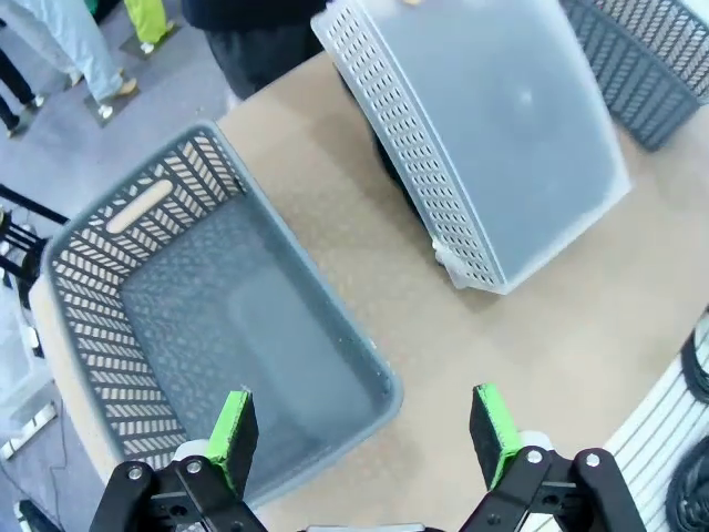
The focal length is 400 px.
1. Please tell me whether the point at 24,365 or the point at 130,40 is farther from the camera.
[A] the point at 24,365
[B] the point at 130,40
B
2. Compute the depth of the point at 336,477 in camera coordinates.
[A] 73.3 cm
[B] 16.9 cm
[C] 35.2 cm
C
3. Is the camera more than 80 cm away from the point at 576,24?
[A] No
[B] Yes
A
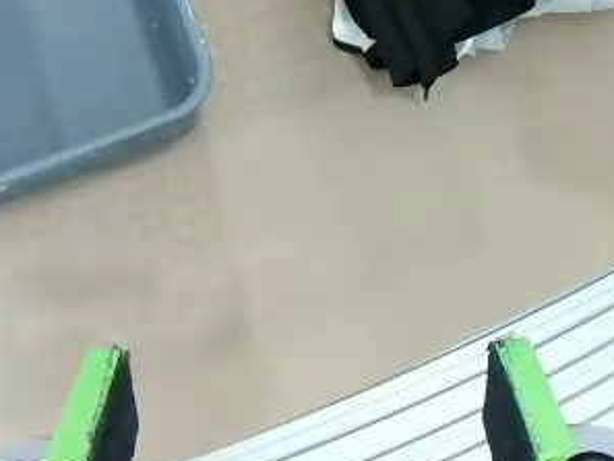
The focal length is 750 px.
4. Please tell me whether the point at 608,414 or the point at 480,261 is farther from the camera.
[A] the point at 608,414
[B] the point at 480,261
A
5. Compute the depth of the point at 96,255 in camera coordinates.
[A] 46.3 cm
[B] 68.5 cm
A
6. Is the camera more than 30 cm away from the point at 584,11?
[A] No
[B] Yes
B
